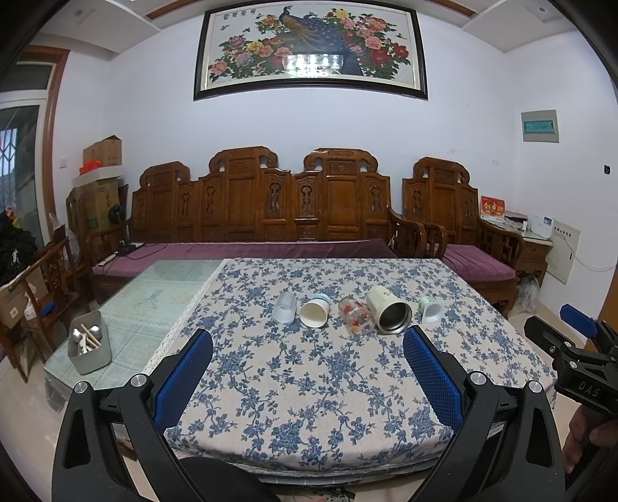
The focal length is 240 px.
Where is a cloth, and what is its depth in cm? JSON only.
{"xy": [299, 403], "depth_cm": 37.2}
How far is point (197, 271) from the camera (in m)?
0.905
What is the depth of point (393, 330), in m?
0.552
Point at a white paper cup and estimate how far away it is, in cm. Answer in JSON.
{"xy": [314, 312], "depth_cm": 58.0}
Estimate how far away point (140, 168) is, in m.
1.601
